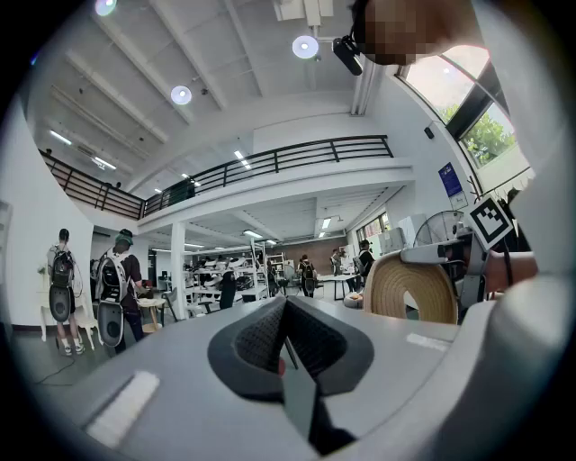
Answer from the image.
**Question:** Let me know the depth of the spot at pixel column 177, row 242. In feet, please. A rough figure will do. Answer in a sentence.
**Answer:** The spot at pixel column 177, row 242 sits about 9 ft away.

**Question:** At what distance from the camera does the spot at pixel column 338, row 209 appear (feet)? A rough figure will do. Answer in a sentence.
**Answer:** I'd say 13 ft.

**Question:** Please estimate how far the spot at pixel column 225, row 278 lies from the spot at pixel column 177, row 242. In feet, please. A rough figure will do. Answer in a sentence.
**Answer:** It comes to 6 ft.

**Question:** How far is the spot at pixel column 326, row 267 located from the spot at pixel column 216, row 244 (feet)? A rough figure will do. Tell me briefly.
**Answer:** Looks like 17 ft.

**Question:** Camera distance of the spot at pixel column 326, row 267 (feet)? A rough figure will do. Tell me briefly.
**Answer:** About 19 ft from the camera.

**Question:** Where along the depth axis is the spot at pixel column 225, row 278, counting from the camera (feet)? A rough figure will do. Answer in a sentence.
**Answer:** I'd estimate 7 ft.

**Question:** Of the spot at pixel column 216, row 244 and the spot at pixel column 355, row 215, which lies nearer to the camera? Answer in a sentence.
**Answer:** The spot at pixel column 355, row 215 is the nearer one.

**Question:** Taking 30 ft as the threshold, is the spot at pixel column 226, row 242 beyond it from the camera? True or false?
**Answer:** False.

